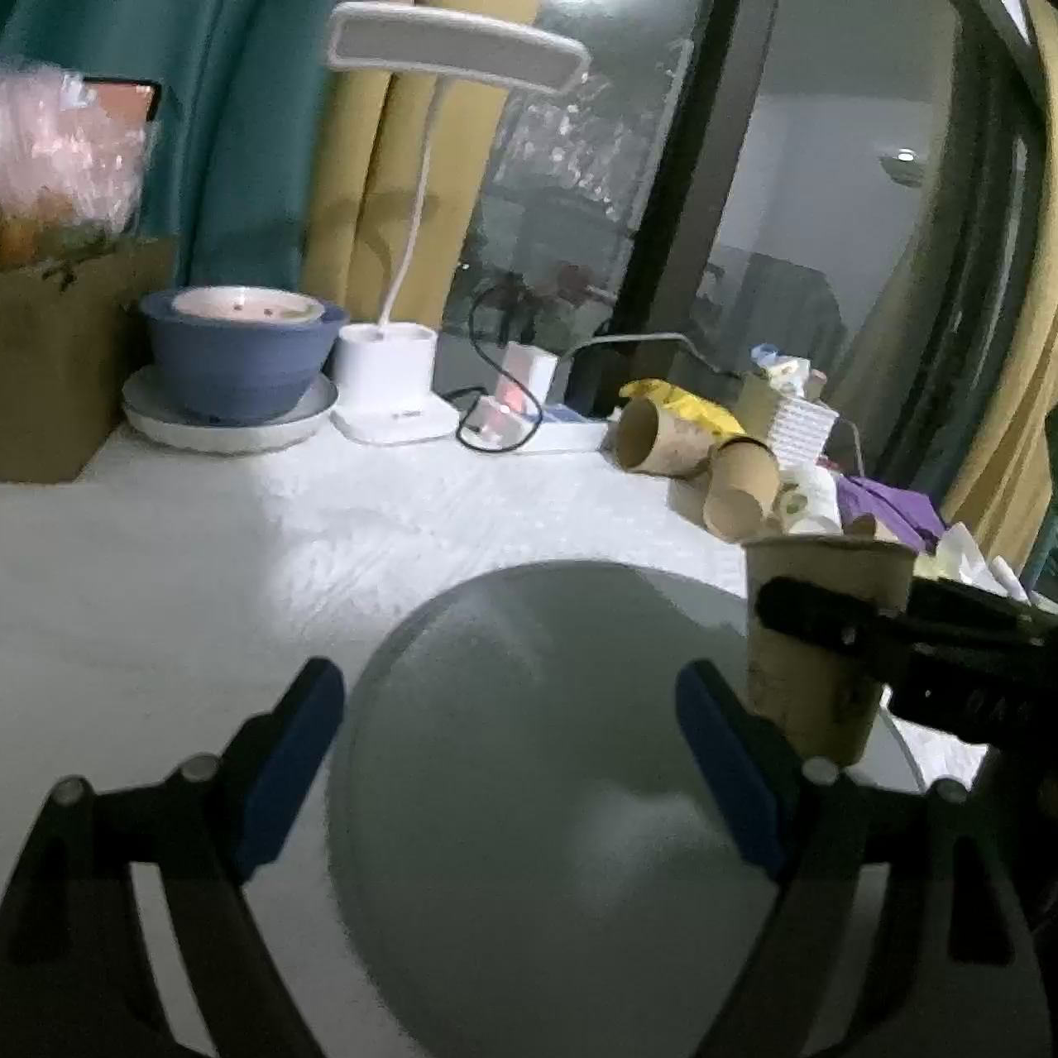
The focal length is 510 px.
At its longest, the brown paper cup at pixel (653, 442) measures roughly 9.2 cm.
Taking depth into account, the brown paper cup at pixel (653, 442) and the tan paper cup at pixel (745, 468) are 9.6 cm apart.
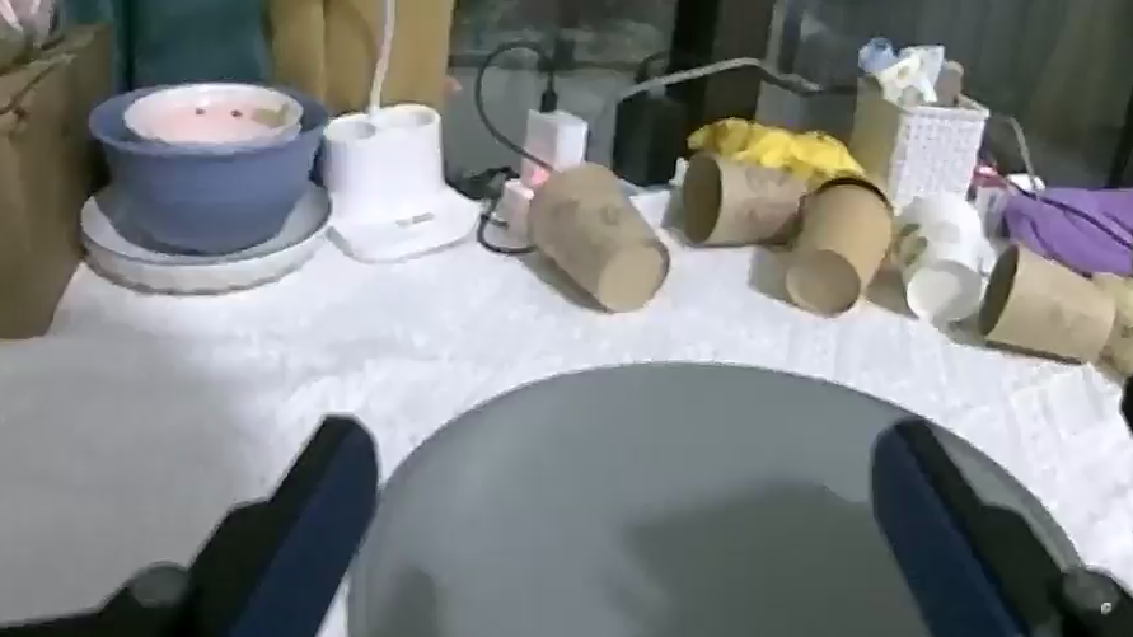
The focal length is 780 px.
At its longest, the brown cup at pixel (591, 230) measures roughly 10.2 cm.
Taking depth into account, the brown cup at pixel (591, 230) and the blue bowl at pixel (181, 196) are 25.1 cm apart.
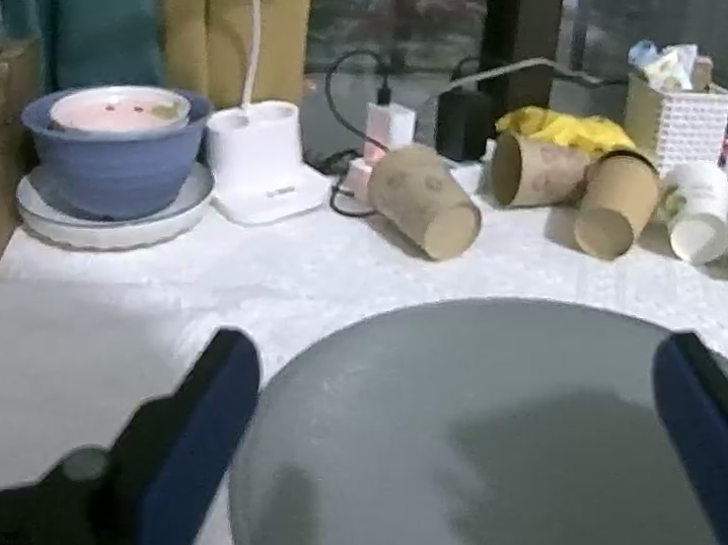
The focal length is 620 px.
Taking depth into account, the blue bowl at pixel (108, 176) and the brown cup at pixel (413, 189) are 23.8 cm apart.
